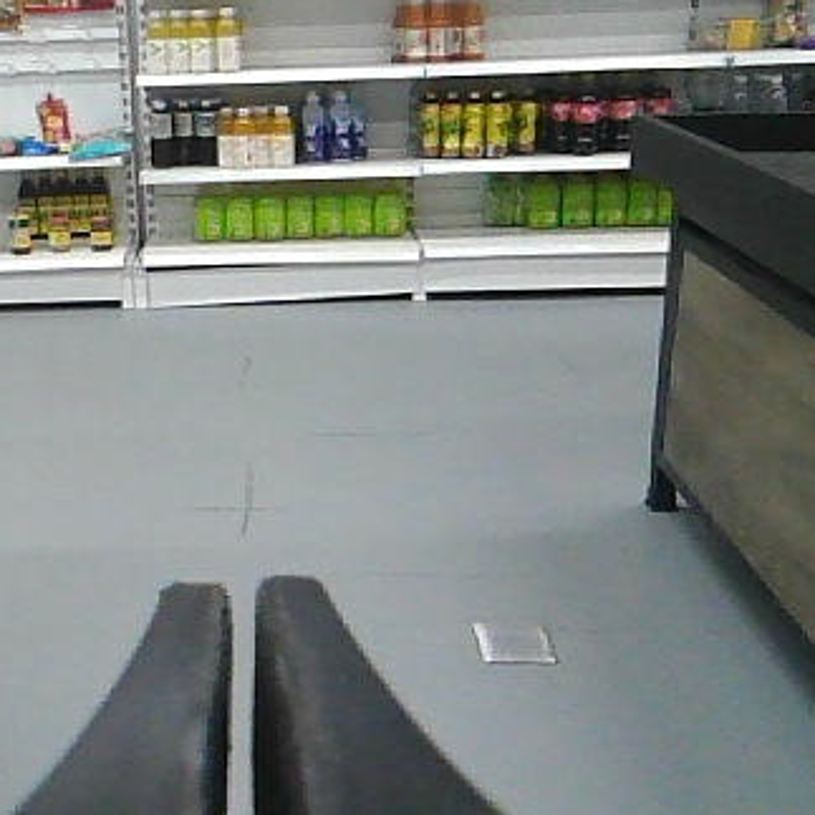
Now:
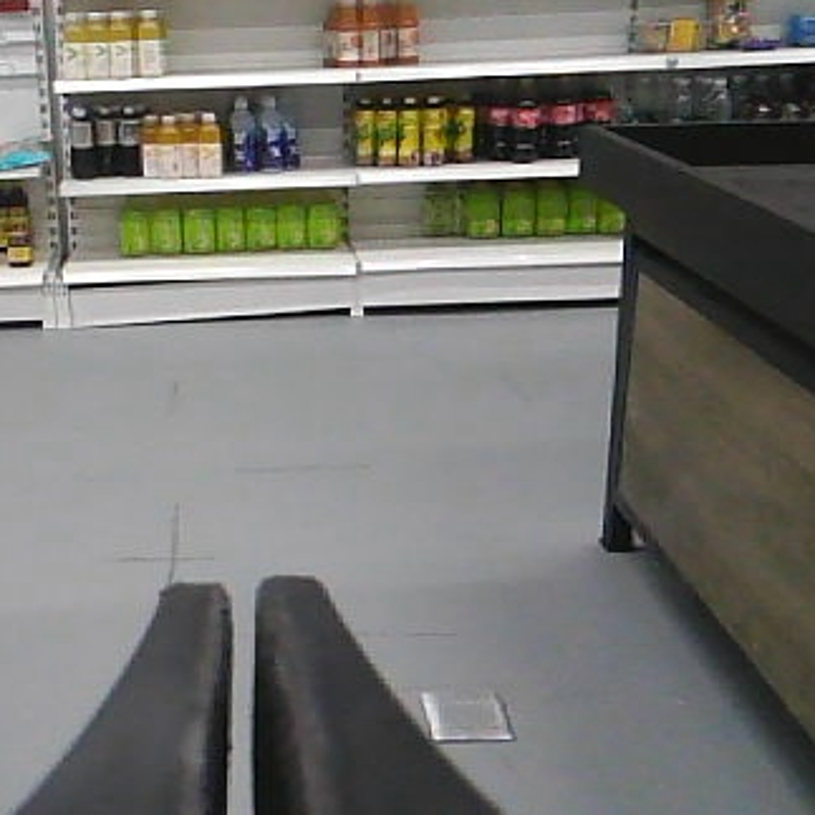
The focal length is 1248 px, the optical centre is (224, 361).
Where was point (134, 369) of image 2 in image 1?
[209, 345]
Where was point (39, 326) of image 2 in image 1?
[118, 306]
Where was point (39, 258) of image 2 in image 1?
[119, 242]
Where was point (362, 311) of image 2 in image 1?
[424, 296]
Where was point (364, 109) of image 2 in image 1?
[430, 103]
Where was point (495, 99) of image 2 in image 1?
[557, 94]
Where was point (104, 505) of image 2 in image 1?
[183, 463]
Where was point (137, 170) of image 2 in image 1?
[213, 160]
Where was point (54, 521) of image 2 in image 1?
[137, 475]
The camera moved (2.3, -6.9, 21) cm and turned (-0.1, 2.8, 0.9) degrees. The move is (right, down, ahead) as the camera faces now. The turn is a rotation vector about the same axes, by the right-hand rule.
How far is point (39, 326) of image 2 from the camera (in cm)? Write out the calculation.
In image 1: (118, 306)
Lens distortion: small
With the camera's turn undone = (118, 306) rotated by (0.1, -2.8, -0.9) degrees = (55, 306)
Shift in y = 306 - 326 = -20 px
Pixels from centre = 306 - 361 = -55 px
Depth = (focal length * move down - pixels from centre * move ahead) / shift = (1248 * (-6.9) - (-55) * 21) / (-20) = (-8611.2 - (-1155)) / (-20) = -7456.2 / (-20) = 372.8 cm
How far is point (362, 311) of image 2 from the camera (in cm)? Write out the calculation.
In image 1: (424, 296)
Lens distortion: small
With the camera's turn undone = (424, 296) rotated by (0.1, -2.8, -0.9) degrees = (361, 292)
Shift in y = 292 - 311 = -19 px
Pixels from centre = 292 - 361 = -69 px
Depth = (focal length * move down - pixels from centre * move ahead) / shift = (1248 * (-6.9) - (-69) * 21) / (-19) = (-8611.2 - (-1449)) / (-19) = -7162.2 / (-19) = 377.0 cm
